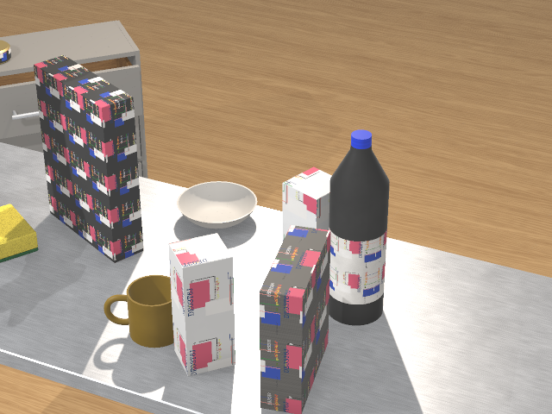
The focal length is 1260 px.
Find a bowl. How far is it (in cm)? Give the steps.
Position in the image: (216, 203)
Opposite edges: (177, 204), (256, 204)
Size in pixels = 256 - 177 = 79 px
Actual size ≈ 13.9 cm
Depth = focal length · actual size / size in pixels = 1260 · 13.9 / 79 = 221.7 cm
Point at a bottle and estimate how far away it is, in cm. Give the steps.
Position in the image: (358, 235)
Opposite edges: (328, 226), (386, 229)
Size in pixels = √((386 - 328)² + (229 - 226)²) = 58 px
Actual size ≈ 8.6 cm
Depth = focal length · actual size / size in pixels = 1260 · 8.6 / 58 = 186.8 cm
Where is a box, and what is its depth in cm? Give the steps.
Position in the image: (90, 156)
Opposite edges: (81, 65), (102, 254)
Size in pixels = √((102 - 81)² + (254 - 65)²) = 190 px
Actual size ≈ 31.6 cm
Depth = focal length · actual size / size in pixels = 1260 · 31.6 / 190 = 209.6 cm
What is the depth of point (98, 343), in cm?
190.9
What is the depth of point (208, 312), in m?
1.796
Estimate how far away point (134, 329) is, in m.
1.896
